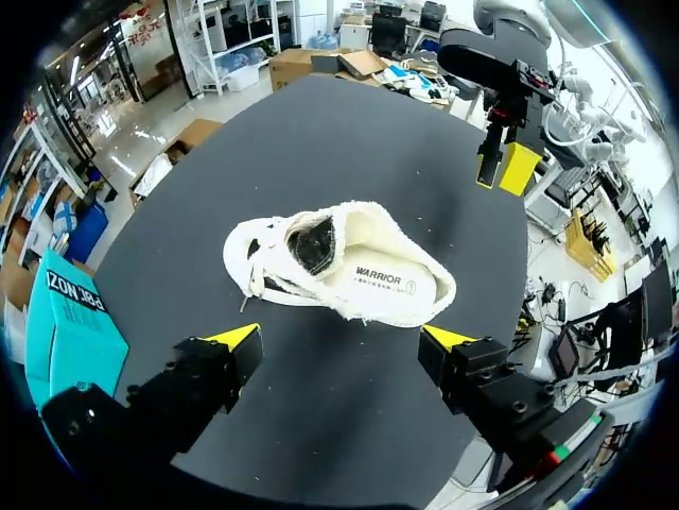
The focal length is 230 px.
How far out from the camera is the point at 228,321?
9.22 inches

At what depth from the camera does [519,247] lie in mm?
300

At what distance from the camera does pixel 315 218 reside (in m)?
0.194

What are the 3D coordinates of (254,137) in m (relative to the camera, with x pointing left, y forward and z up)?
(0.177, 0.390, 0.226)

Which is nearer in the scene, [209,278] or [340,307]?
[340,307]

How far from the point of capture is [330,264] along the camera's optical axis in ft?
0.513

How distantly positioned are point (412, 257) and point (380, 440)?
0.215 m

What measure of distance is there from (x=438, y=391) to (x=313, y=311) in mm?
180

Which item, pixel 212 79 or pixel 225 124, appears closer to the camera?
pixel 225 124

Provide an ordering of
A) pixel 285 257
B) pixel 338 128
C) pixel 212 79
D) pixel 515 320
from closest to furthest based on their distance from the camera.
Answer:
pixel 285 257 < pixel 515 320 < pixel 338 128 < pixel 212 79

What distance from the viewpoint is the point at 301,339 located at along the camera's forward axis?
23.2cm

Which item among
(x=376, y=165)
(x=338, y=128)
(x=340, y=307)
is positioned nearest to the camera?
(x=340, y=307)

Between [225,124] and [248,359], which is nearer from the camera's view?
[248,359]

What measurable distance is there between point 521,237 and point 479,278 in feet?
0.494

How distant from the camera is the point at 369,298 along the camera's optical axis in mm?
237

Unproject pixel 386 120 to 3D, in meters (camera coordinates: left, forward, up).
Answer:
(-0.099, 0.430, 0.283)

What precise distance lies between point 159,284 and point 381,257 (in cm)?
31.4

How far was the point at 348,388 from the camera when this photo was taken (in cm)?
21.0

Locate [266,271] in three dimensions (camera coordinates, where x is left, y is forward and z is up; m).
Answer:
(0.069, 0.199, -0.021)

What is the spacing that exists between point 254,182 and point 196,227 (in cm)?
11.7

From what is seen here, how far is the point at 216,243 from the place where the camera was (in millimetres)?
279

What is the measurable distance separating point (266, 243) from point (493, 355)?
0.190 m

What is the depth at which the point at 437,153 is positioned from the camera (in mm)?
385
